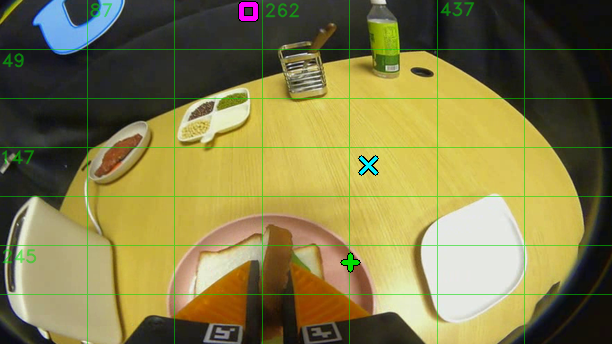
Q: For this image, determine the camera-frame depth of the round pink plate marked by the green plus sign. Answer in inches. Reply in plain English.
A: 7.6 inches or so.
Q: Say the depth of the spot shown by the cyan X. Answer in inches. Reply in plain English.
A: Approximately 11.4 inches.
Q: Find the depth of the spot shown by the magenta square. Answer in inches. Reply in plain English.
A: Roughly 15.6 inches.
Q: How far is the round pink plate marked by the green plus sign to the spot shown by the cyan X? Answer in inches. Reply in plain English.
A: Estimated: 5.8 inches.
